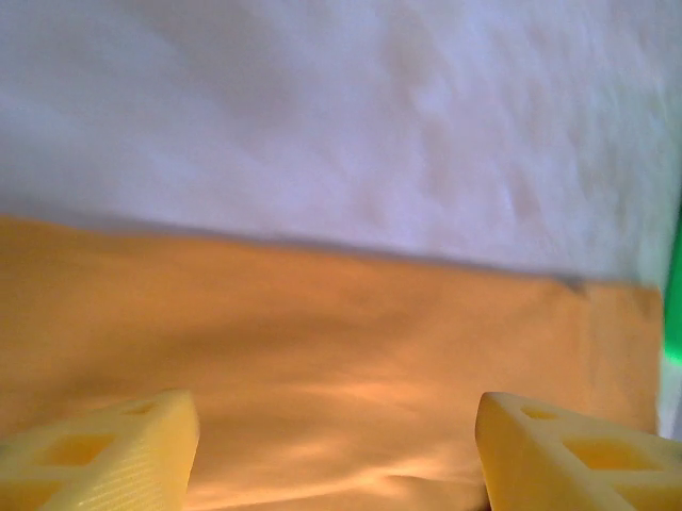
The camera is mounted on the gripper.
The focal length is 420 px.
What distance along the pointing axis separates the jaws from the cloth at (337, 372), in centimeters?
6.6 cm
Are you pointing at the cloth at (337, 372) closely enough that the miss is under 2.2 cm?
no
